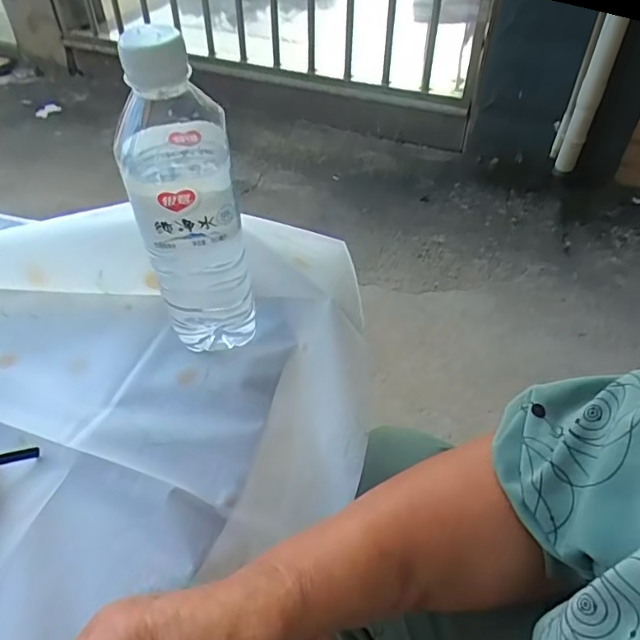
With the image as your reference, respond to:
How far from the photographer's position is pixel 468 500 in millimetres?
306

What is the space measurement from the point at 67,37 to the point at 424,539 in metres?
2.230

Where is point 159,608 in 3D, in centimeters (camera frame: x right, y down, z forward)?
(-6.4, 11.6, 21.9)

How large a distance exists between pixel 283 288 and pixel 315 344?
0.049m

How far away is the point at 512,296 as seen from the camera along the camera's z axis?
1209mm

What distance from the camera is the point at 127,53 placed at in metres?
0.263

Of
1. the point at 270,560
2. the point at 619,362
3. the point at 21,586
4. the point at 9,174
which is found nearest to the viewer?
the point at 270,560

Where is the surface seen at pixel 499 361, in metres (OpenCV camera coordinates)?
(0.349, 0.081, 1.063)

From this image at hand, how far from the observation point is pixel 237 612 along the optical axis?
0.742ft

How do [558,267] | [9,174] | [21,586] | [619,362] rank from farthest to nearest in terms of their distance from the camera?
[9,174]
[558,267]
[619,362]
[21,586]

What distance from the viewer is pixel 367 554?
0.882 feet

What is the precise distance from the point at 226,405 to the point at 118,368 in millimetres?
90

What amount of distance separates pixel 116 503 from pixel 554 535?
0.810 ft

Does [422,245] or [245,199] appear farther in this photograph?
[245,199]

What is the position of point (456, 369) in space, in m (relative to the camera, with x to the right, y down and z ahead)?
(0.259, 0.094, 1.035)

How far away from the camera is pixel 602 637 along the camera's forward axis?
0.218m

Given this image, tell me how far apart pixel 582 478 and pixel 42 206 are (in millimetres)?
1601

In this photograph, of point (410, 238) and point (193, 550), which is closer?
point (193, 550)

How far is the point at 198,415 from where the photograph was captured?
364 mm

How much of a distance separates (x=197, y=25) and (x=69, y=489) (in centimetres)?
187.8

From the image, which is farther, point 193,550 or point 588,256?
point 588,256

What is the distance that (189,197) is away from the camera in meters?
0.300

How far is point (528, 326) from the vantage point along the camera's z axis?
114.0 cm
